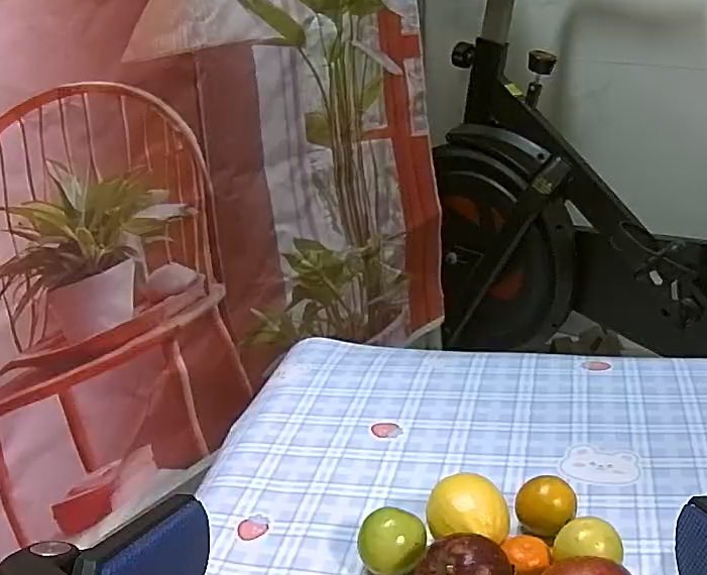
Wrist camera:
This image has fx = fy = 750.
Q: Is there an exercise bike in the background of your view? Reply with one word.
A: Yes
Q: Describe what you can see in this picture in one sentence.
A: A group of colourful round fruits sits on a table with a blue and white checked cloth, in front of a printed backdrop of a red chair and plants and a black exercise bike.
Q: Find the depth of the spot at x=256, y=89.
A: 99.4 cm
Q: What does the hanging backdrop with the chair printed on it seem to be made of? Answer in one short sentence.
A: It seems to be made of fabric.
